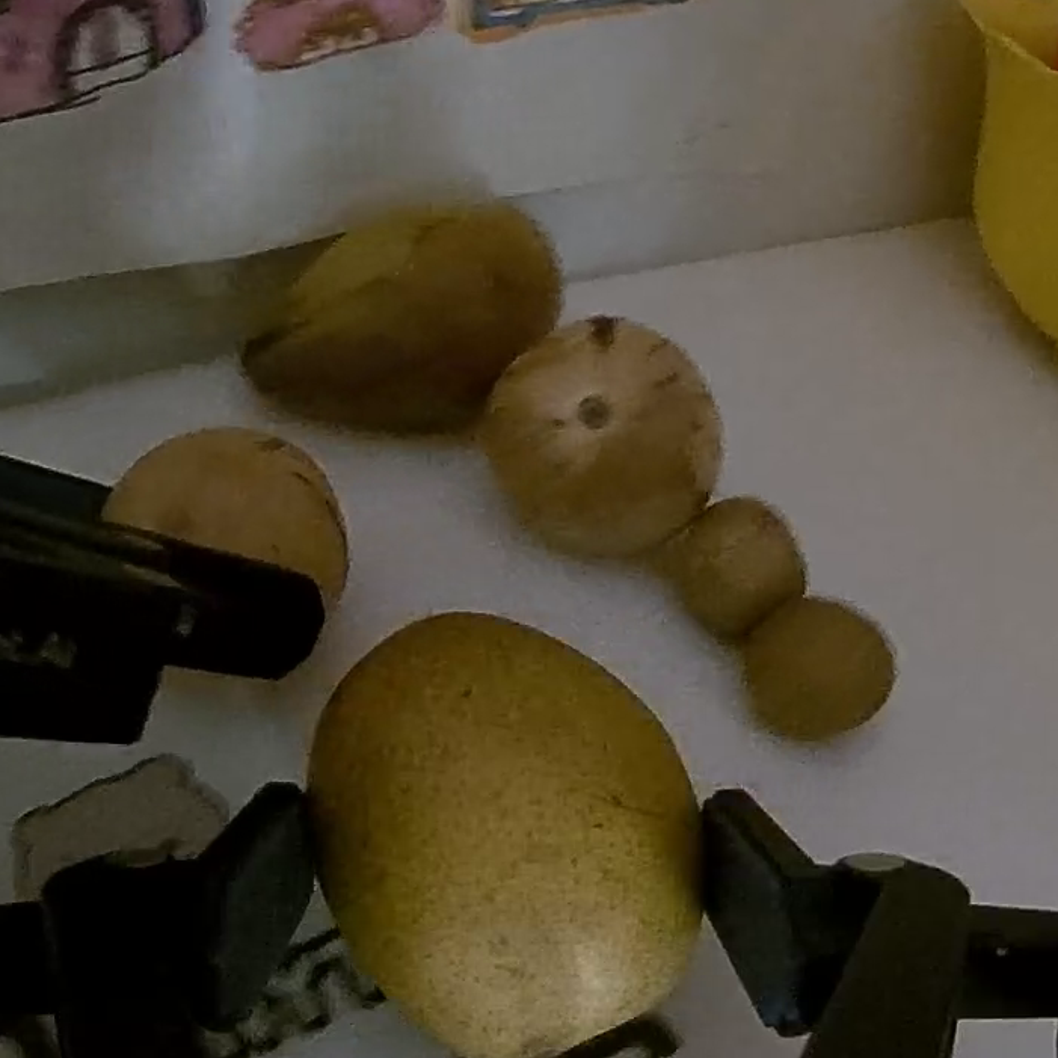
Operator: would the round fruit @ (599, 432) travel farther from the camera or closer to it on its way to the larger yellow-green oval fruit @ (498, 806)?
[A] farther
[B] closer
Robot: B
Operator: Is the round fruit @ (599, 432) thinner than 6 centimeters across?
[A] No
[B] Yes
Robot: B
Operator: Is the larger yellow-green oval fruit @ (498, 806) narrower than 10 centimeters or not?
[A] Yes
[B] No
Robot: A
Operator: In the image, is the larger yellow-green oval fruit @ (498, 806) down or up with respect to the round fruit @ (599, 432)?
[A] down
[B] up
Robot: A
